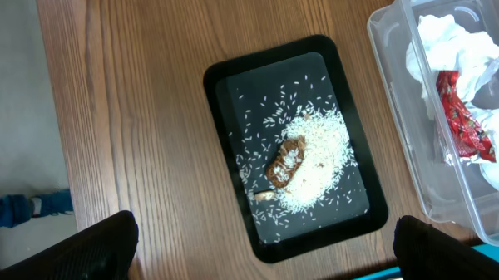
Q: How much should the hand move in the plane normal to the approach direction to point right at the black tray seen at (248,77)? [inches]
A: 1.1 in left; 1.2 in down
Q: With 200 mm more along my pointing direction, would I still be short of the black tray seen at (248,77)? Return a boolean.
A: true
